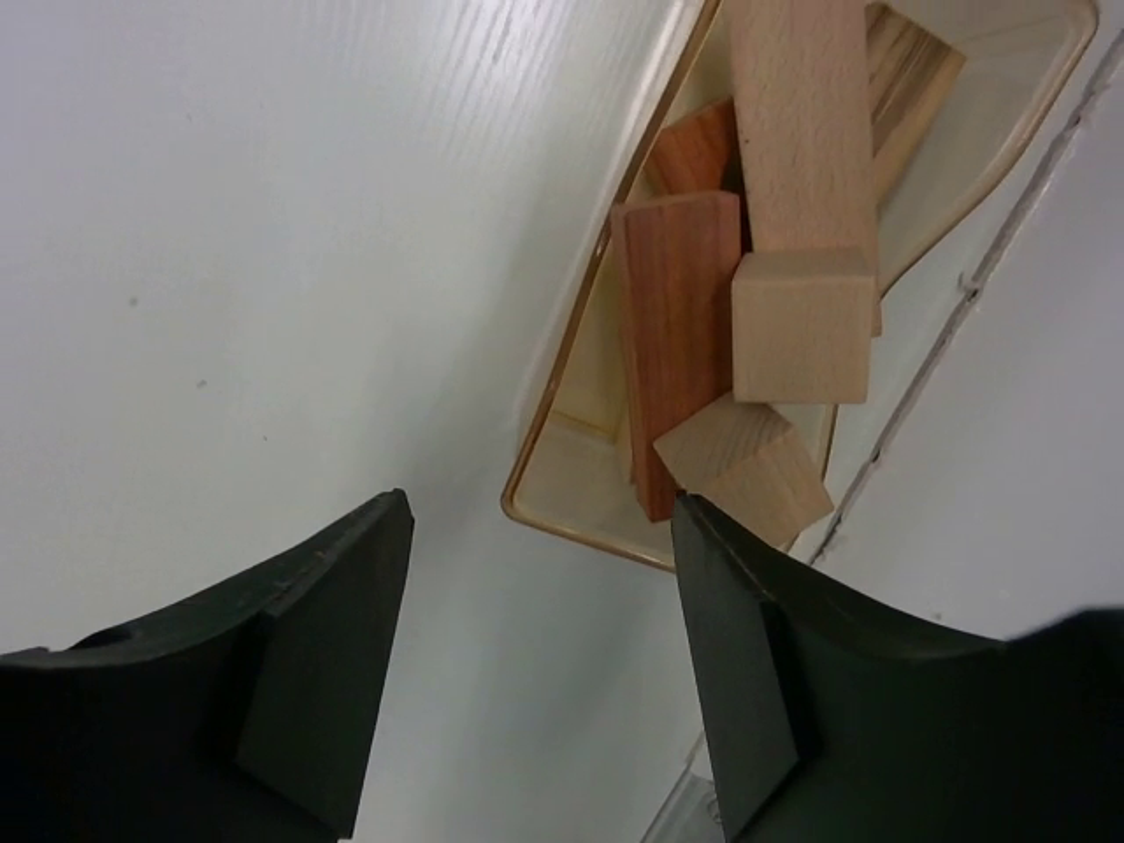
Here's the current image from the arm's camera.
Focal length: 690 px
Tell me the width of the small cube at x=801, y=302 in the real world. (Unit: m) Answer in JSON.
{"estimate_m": 0.029}
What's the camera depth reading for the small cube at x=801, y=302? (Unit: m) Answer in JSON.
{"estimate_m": 0.146}
